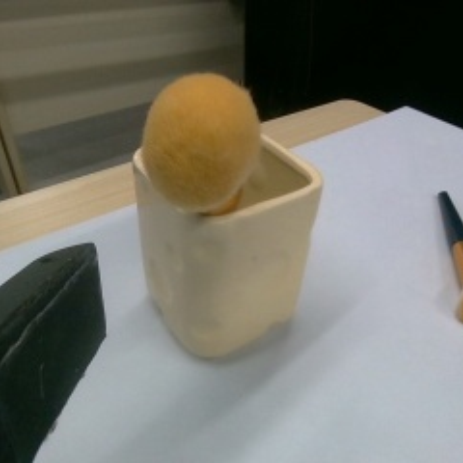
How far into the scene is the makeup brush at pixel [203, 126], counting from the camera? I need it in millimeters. Somewhere near 133 millimeters.
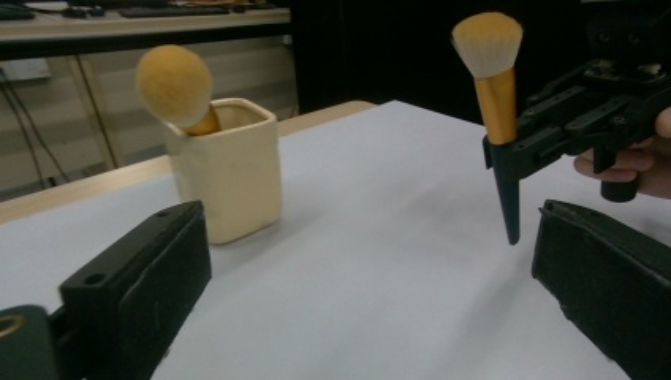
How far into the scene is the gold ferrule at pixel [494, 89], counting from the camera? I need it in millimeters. Somewhere near 199 millimeters.
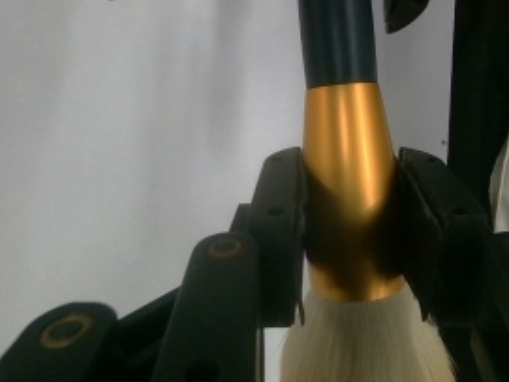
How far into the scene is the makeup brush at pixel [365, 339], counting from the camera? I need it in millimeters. Somewhere near 78 millimeters.
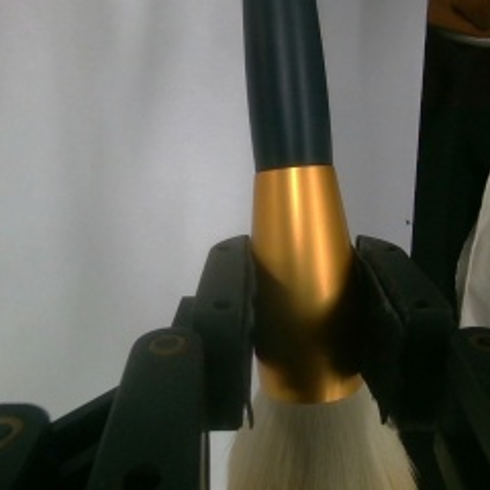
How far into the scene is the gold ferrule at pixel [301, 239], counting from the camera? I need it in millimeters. Somewhere near 77 millimeters.
